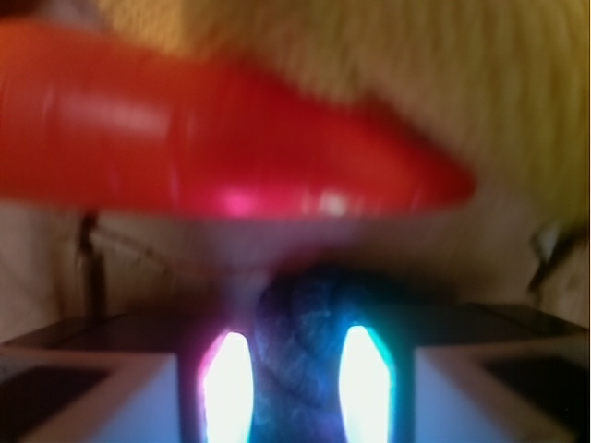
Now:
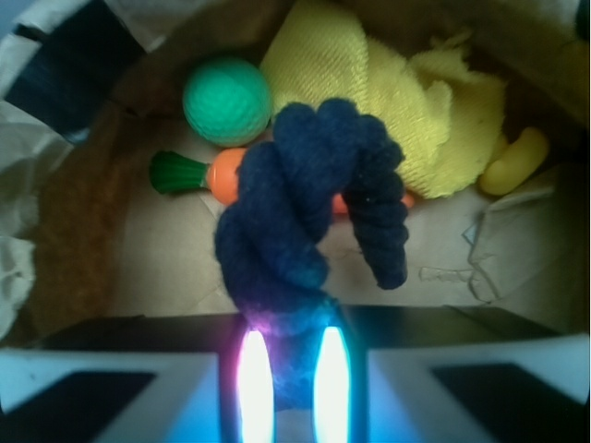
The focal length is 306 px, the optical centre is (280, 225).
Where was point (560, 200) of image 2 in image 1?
out of view
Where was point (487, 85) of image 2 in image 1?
out of view
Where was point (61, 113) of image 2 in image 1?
out of view
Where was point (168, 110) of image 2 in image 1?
out of view
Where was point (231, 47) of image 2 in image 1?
out of view
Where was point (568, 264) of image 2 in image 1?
out of view
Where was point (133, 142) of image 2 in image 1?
out of view
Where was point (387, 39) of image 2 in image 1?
out of view
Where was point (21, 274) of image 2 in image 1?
out of view
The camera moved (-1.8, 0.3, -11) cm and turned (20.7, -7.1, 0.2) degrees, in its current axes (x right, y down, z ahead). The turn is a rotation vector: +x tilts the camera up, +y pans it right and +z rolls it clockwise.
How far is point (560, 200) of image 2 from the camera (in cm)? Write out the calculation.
Match in image 1: out of view, so can't triangulate
Depth by eye ≈ 13.3 cm
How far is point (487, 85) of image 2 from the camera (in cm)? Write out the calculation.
Match in image 1: out of view, so can't triangulate
Depth by eye ≈ 11.3 cm
